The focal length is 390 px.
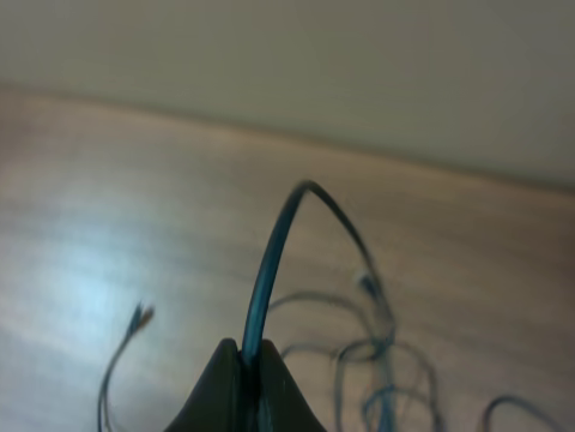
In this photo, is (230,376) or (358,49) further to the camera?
(358,49)

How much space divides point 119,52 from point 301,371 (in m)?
0.492

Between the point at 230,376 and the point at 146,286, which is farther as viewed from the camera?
the point at 146,286

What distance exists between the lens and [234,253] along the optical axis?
1.679 ft

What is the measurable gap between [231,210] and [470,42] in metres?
0.337

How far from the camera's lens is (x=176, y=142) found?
1.956 ft

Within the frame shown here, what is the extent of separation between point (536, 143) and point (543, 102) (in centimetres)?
6.7

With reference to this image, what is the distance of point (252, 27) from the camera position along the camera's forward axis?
1.470 ft

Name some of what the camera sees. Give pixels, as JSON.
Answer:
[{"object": "strand", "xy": [267, 276]}]

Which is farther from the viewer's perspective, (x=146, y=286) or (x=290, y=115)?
(x=290, y=115)

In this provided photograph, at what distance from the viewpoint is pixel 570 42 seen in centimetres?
38.6

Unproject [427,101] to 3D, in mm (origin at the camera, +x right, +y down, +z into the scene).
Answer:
(166, -138, 485)

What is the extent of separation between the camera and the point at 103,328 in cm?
46.6

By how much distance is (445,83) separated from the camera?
456 millimetres

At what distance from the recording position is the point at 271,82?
1.697ft

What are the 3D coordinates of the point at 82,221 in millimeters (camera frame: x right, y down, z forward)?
(-298, 8, 534)

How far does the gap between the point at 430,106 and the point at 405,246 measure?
176 millimetres

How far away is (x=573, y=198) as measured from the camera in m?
0.548
